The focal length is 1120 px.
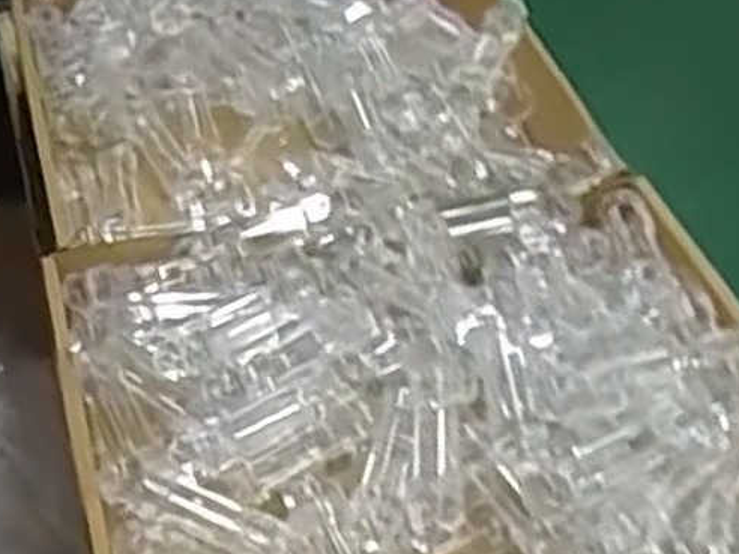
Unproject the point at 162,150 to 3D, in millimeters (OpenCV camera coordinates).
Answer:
(-127, -78, 691)

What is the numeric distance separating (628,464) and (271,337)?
0.16 meters

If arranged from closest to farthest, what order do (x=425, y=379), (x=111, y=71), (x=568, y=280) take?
(x=425, y=379), (x=568, y=280), (x=111, y=71)

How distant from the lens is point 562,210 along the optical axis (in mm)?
603

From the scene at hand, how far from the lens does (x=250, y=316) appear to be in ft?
1.71

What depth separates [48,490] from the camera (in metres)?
0.69

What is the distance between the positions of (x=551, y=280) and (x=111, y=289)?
0.699ft

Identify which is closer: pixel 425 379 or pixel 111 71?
pixel 425 379

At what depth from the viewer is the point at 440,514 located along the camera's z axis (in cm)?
50.3

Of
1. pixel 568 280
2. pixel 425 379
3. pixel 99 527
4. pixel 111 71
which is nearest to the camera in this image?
pixel 99 527

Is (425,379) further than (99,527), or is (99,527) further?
(425,379)

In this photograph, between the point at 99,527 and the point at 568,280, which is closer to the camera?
the point at 99,527

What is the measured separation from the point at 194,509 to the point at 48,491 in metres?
0.26

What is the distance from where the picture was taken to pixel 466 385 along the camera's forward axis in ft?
1.74

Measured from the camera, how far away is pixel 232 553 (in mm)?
466

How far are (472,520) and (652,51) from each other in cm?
97.3

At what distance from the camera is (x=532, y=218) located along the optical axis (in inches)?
23.35

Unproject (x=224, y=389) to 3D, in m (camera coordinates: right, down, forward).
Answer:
(-0.065, 0.051, 0.506)

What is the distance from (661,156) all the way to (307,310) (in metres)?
0.98

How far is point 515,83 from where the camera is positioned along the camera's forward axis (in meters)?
0.72

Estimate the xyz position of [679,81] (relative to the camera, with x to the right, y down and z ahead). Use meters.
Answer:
(0.323, -0.211, 1.399)

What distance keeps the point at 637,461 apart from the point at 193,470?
0.18 meters

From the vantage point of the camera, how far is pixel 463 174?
64.9 cm
